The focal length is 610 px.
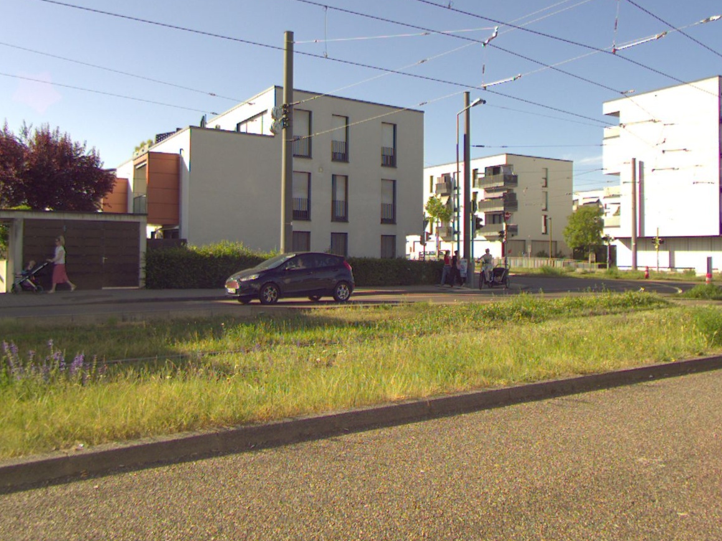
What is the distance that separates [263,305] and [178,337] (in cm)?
484

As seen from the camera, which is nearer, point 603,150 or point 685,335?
point 685,335

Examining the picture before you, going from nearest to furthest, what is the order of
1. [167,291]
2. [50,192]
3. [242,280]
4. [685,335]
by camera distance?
[685,335] < [242,280] < [167,291] < [50,192]

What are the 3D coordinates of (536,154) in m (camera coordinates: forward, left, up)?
(79.92, -21.99, 14.24)

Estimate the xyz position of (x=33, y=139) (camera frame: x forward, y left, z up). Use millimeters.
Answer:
(26781, 15193, 5833)

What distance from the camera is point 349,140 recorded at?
31.4 metres

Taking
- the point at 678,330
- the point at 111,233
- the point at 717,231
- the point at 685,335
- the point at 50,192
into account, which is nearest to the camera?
the point at 685,335

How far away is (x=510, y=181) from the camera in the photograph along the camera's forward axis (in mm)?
77434

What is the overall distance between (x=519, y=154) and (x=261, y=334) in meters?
72.9

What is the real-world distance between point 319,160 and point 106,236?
1241 cm

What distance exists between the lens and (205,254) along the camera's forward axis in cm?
2259

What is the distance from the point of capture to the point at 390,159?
33.2m

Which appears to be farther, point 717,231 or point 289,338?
point 717,231

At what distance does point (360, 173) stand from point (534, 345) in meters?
24.3

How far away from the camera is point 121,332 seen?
9652 mm

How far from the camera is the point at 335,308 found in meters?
14.4

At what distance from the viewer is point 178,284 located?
69.5ft

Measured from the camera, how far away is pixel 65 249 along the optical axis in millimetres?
18924

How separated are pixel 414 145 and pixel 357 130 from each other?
402 centimetres

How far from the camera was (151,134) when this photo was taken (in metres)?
32.9

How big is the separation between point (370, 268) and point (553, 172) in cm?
6070

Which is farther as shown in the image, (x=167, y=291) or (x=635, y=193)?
(x=635, y=193)

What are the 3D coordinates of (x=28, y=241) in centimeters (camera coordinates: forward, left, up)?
(1923, 1096, 91)
